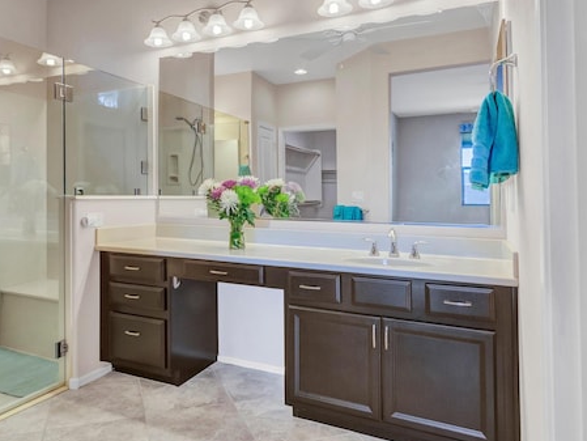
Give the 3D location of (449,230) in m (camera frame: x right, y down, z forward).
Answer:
(0.83, 0.05, 2.46)

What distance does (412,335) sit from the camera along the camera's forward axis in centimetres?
204

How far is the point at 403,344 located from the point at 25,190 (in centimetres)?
256

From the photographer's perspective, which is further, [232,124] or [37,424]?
[232,124]

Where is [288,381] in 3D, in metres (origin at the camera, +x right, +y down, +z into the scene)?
(-0.04, 0.82, 2.32)

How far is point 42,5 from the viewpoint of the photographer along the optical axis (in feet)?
11.2

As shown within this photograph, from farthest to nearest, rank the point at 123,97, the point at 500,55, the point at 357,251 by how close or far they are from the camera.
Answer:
the point at 123,97 → the point at 357,251 → the point at 500,55

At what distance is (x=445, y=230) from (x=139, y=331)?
1895 millimetres

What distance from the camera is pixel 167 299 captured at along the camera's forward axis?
2563 mm

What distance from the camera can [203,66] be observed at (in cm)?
307

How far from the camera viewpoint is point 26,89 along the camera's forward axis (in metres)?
2.74

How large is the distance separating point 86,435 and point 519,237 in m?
2.14

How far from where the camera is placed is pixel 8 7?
125 inches

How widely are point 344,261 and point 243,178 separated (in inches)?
35.4

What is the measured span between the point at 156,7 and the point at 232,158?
1.37 meters

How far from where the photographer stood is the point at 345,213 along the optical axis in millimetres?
2693

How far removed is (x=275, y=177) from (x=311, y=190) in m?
0.27

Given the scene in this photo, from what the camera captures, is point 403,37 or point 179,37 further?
point 179,37

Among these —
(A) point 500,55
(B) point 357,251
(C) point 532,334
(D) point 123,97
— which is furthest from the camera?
(D) point 123,97

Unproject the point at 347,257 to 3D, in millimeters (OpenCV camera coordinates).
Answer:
(289, 197, 2486)

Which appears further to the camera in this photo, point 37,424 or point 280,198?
point 280,198

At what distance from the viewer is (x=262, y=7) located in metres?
2.84

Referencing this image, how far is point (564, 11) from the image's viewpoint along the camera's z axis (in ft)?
3.30
